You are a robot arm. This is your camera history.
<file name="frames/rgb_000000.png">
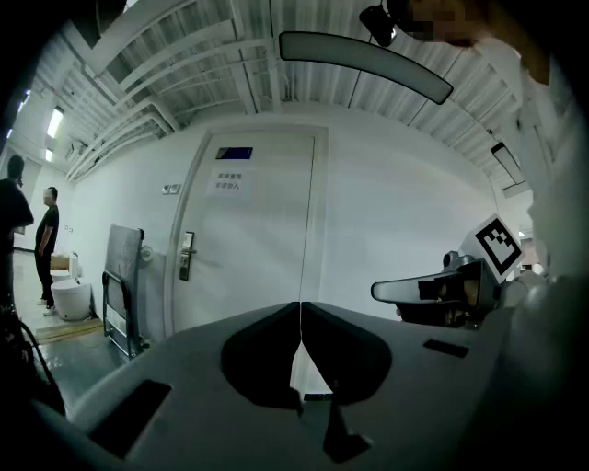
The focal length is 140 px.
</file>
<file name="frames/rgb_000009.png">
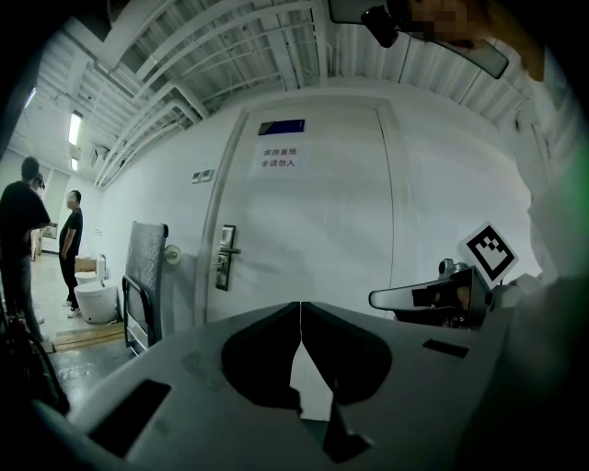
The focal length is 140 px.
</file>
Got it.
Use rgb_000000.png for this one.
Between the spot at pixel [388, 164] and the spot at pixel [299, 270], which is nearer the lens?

the spot at pixel [299, 270]

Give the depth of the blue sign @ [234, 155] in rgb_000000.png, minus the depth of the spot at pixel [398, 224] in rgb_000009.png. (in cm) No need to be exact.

38 cm

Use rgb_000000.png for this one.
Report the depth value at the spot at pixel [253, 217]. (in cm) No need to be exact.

84 cm

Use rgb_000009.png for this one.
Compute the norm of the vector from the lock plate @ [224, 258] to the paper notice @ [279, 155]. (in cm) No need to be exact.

61 cm

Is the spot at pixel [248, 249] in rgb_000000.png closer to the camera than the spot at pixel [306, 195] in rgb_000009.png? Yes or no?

no

